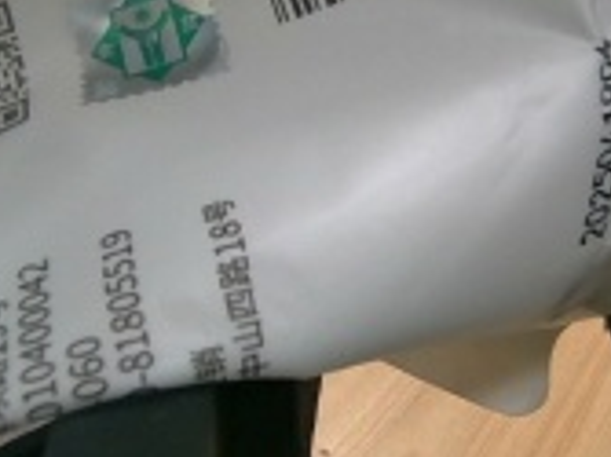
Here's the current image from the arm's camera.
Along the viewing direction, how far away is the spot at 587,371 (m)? 0.284 m
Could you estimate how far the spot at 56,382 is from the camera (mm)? 64 mm
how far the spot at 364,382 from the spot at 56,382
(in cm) 22.7 cm
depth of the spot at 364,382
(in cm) 28.4 cm
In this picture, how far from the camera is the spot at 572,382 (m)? 0.279 m
